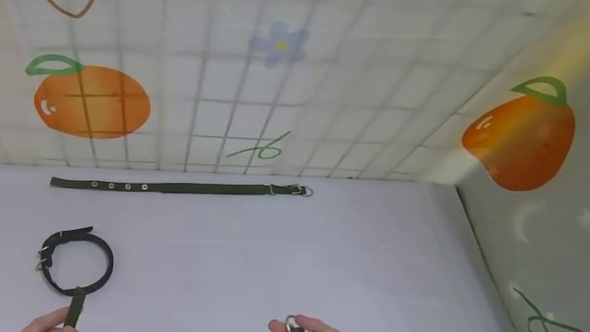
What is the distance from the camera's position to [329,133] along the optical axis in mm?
716

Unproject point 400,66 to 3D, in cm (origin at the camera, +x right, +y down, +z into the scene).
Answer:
(12.2, -13.2, 61.0)

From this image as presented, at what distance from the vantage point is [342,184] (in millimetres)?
822

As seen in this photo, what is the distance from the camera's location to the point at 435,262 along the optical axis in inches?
30.13

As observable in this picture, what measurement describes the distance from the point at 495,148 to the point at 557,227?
16.4cm

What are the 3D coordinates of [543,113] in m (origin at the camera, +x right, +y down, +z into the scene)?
(0.312, -0.072, 0.694)

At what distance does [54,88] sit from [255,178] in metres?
0.366

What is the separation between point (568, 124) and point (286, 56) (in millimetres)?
375

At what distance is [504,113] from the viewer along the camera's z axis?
0.724 m

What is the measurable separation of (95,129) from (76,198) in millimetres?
132

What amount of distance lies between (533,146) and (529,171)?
38 mm

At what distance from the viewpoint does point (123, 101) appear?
584 millimetres

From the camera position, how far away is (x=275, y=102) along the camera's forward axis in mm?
629

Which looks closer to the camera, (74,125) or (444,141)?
(74,125)

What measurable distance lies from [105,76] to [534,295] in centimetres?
64.4

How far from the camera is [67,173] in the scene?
0.681m

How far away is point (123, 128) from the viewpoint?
63.8 centimetres

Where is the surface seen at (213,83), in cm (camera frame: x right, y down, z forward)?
(-10.4, -11.7, 58.0)

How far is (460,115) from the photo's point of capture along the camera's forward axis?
0.718 m
